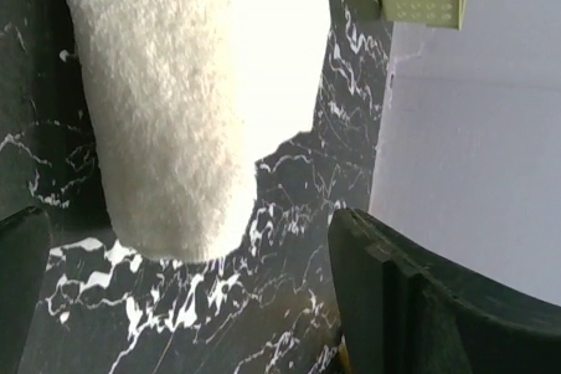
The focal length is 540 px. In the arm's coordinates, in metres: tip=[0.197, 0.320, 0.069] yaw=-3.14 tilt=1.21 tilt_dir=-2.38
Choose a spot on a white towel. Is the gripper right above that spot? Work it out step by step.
White towel: at (204, 21)
Spot straight below the gripper: (40, 194)
Error right in the image: about 0.026 m
Error up in the image: about 0.054 m
Image right, in the arm's axes = (cos(yaw), sin(yaw)) = (cos(-3.14), sin(-3.14)) = (-1.000, -0.002)
Image up, in the arm's axes = (-sin(yaw), cos(yaw)) = (0.002, -1.000)
Move = error right * image right + error up * image up = 0.026 * (-1.000, -0.002) + 0.054 * (0.002, -1.000) = (-0.026, -0.054) m
New position = tip + move = (0.197, 0.320) + (-0.026, -0.054) = (0.171, 0.266) m
Distance to move = sqrt((-0.026)^2 + (-0.054)^2) = 0.060 m
Lined up (within 0.02 m)? 0.060 >= 0.02, so no
